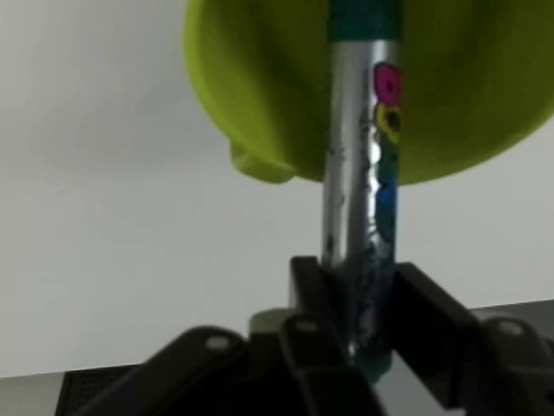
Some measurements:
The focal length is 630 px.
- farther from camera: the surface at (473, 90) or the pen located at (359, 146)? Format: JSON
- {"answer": "surface at (473, 90)"}
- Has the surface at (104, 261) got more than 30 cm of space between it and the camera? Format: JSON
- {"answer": true}
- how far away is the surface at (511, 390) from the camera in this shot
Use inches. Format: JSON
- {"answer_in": 3.9}
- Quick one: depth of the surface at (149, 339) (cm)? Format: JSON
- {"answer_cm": 45.9}
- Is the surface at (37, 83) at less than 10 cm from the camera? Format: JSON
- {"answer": false}
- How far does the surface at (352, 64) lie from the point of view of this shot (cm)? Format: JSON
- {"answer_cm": 15.0}
